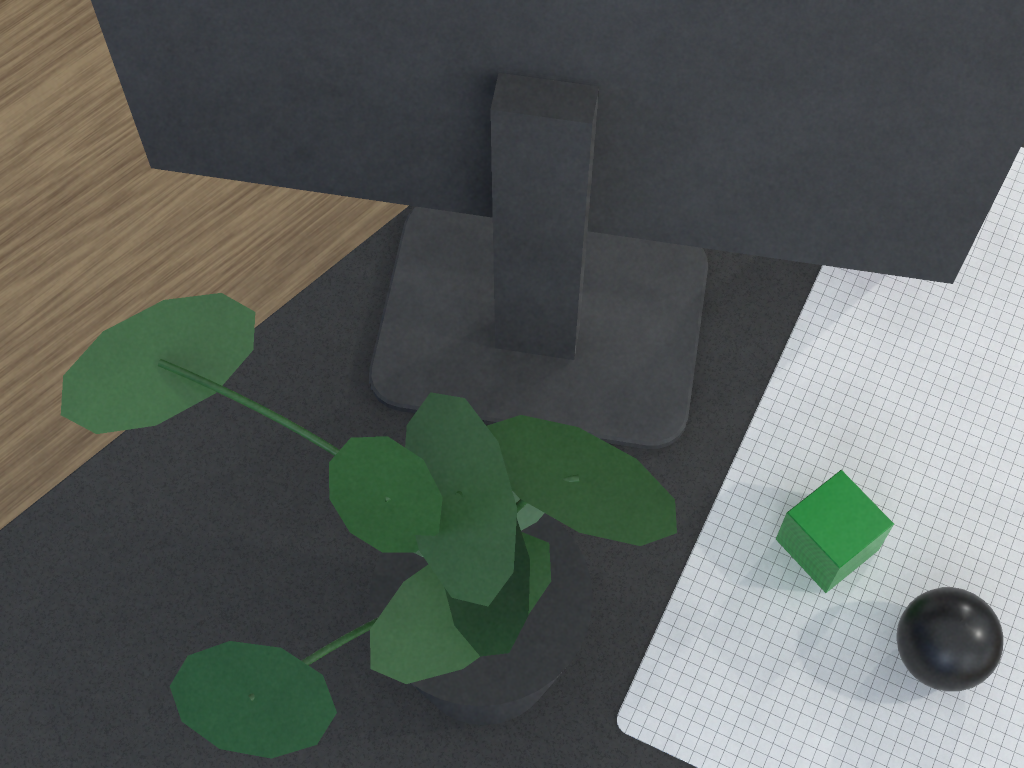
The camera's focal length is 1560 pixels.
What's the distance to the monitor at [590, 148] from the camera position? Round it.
0.85 m
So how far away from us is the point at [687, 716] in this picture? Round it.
0.97 m
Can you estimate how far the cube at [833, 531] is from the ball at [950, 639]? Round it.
0.10 m
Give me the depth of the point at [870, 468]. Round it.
1.04 m
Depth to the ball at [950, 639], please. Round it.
0.93 m
